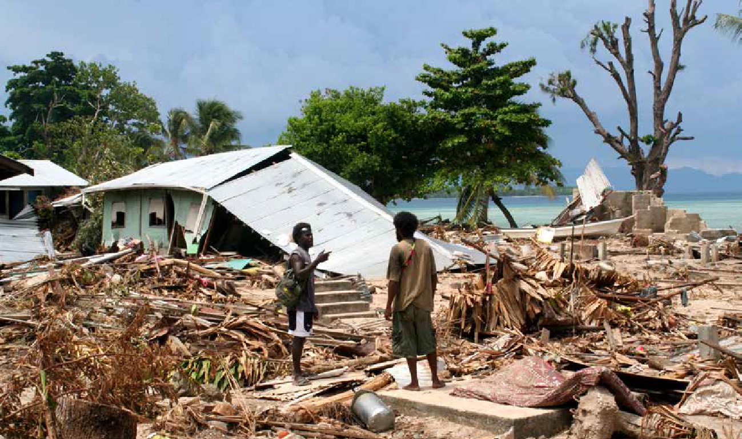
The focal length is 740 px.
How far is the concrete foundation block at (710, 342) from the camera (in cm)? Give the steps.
Edges: (706, 324), (710, 359)
Physical size ≈ 35.6 cm
Apparent size = √((710 - 706)² + (359 - 324)²) = 35 px
Depth = focal length · physical size / apparent size = 740 · 35.6 / 35 = 752.7 cm
